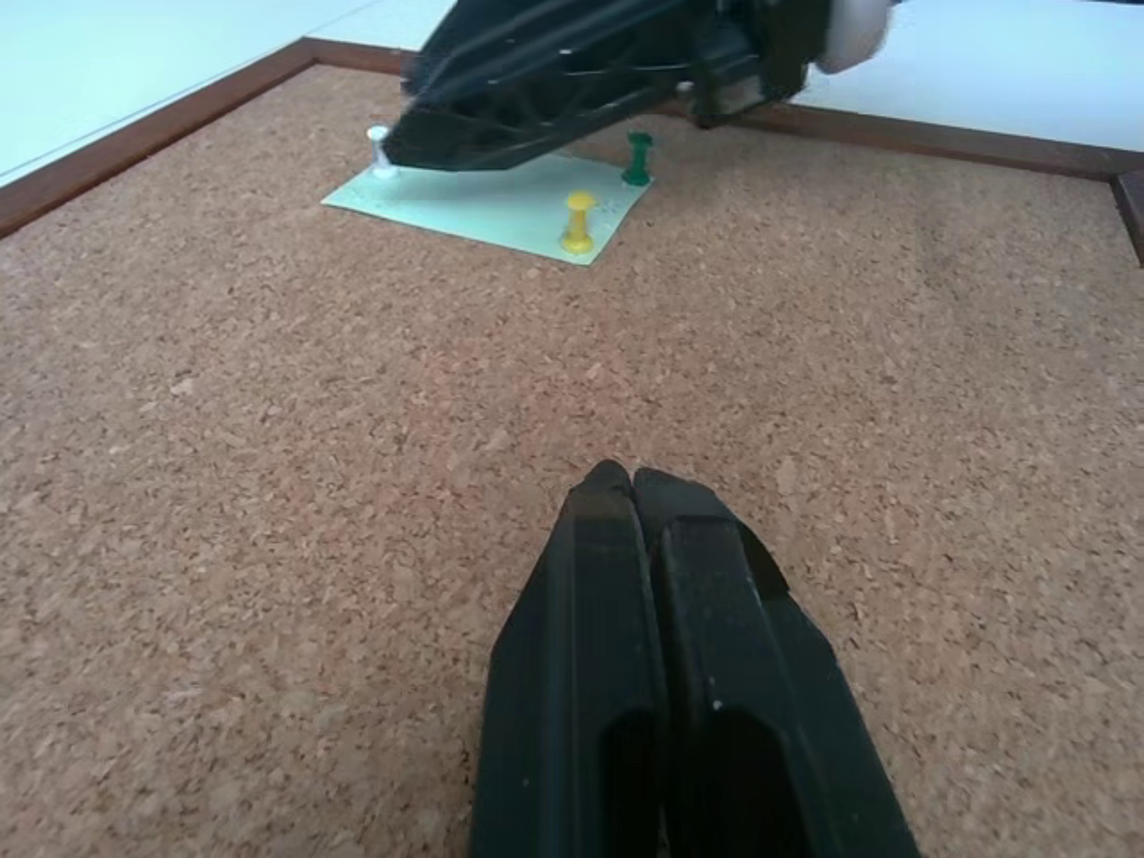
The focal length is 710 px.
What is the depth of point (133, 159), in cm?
19.5
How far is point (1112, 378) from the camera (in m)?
0.14
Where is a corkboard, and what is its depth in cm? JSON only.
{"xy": [299, 428], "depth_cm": 12.3}
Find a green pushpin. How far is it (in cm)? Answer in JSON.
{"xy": [640, 142], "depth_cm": 18.8}
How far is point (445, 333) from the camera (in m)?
0.14
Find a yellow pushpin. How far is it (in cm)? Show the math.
Location: (578, 242)
Edges: (576, 253), (581, 192)
Size in pixels = sqrt((581 - 576)^2 + (253 - 192)^2) = 61 px
Real size ≈ 1.4 cm
Depth = focal length * real size / size in pixels = 710 * 1.4 / 61 = 16.3 cm
